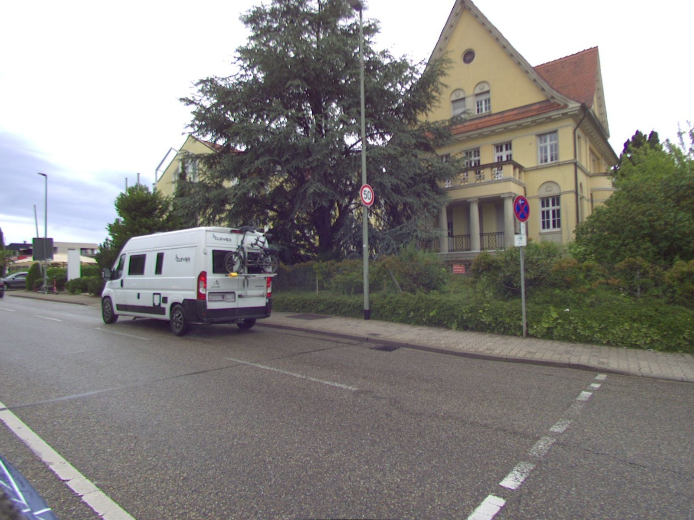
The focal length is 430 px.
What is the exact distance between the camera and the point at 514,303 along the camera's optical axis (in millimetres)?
9982

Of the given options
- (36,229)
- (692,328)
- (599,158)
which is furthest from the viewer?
(36,229)

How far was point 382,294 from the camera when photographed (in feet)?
45.1

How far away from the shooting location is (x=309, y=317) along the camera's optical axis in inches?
522

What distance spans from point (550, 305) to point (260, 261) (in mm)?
6394

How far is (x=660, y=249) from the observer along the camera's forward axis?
9.20 meters

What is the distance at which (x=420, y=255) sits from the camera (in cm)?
1233

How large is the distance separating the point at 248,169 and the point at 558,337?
12.0 meters

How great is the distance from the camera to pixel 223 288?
28.8 ft

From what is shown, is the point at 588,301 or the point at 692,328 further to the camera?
the point at 588,301

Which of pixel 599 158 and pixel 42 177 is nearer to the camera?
pixel 599 158

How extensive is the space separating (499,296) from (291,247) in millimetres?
5345

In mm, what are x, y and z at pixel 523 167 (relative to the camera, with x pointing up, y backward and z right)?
(4679, -22351, 9166)

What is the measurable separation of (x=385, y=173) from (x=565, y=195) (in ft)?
36.0

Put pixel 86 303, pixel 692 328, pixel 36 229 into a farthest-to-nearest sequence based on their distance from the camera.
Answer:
1. pixel 36 229
2. pixel 86 303
3. pixel 692 328

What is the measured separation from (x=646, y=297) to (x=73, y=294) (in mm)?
31693

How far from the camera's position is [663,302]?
27.5 feet

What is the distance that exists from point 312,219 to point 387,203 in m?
4.51

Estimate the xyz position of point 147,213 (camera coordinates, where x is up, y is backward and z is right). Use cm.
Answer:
(251, -2415, -1112)

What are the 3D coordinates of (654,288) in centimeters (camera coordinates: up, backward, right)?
(-62, -963, 687)

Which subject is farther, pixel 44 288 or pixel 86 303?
pixel 44 288

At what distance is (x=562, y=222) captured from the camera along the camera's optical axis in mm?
21503

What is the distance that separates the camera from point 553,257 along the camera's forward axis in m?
10.8
